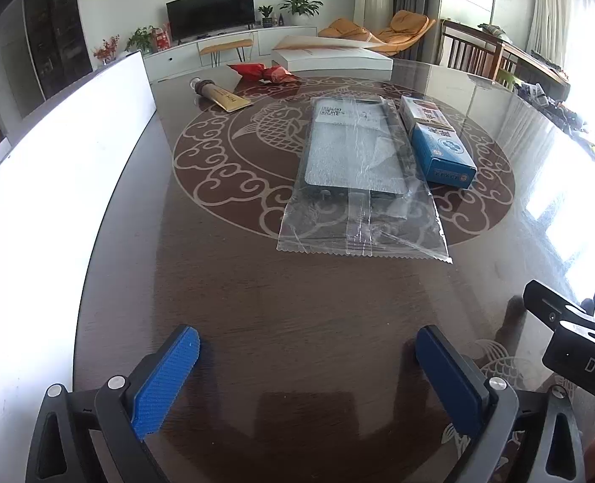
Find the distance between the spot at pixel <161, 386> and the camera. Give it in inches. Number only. 2.8
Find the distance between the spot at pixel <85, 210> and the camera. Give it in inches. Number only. 5.7
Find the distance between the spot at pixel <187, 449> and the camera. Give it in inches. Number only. 3.1
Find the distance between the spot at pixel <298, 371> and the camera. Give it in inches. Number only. 4.1
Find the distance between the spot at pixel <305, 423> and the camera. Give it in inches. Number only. 3.5
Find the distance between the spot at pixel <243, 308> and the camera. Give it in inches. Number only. 4.8
